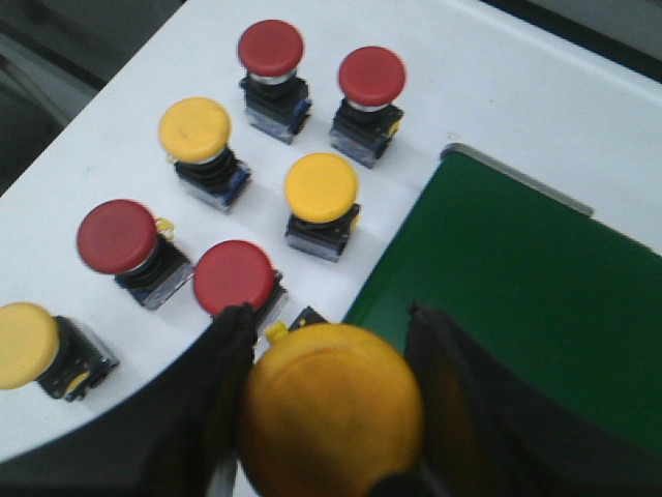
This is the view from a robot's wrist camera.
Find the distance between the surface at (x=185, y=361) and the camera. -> about 9.3 centimetres
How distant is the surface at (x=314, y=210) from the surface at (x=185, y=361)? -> about 16.3 centimetres
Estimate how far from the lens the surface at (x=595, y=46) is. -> about 38.3 centimetres
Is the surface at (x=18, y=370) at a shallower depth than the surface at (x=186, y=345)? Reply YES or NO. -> YES
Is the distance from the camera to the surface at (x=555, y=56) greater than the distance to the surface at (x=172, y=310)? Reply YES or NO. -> YES
